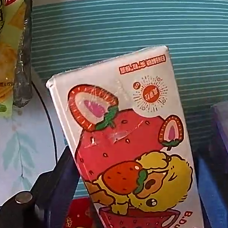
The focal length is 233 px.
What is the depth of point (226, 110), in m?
0.137
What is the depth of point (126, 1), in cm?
17.6
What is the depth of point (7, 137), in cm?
14.7
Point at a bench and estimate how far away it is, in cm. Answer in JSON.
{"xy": [164, 25], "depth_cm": 17.7}
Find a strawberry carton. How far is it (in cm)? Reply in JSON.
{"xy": [130, 158], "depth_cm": 9.3}
